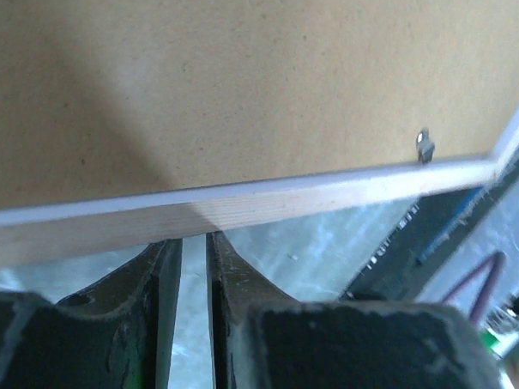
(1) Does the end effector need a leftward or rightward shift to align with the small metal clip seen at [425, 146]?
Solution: Right
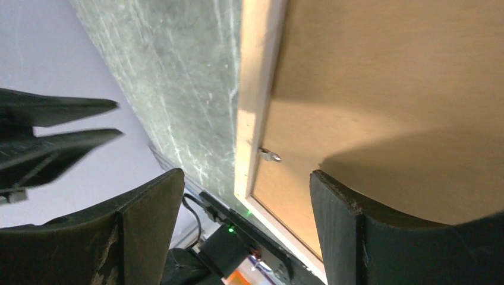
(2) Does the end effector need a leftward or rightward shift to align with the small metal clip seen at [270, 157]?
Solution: Right
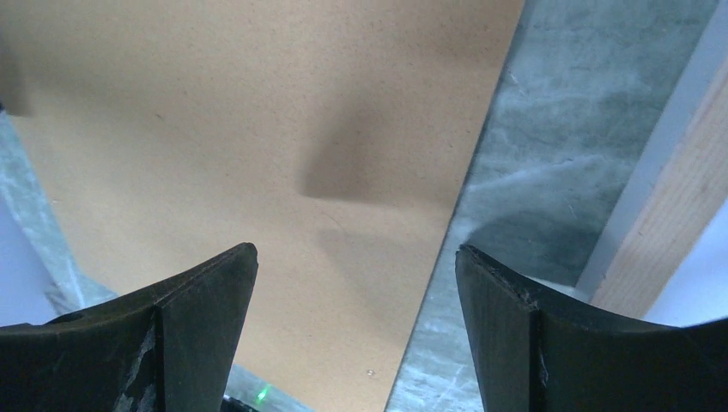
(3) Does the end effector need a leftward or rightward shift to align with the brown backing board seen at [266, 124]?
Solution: Left
